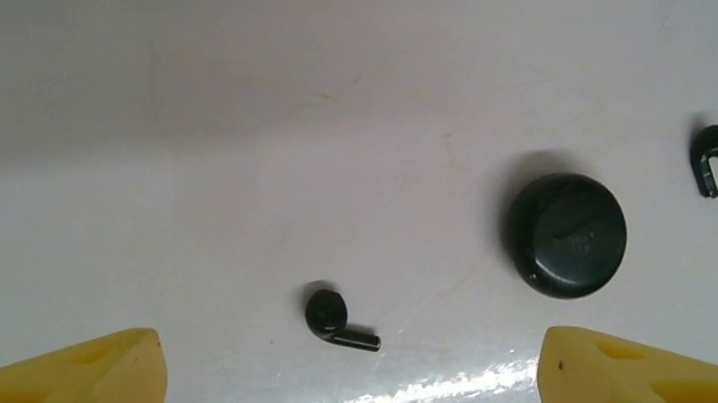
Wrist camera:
| width of the black round disc at (564, 220) | 47 mm |
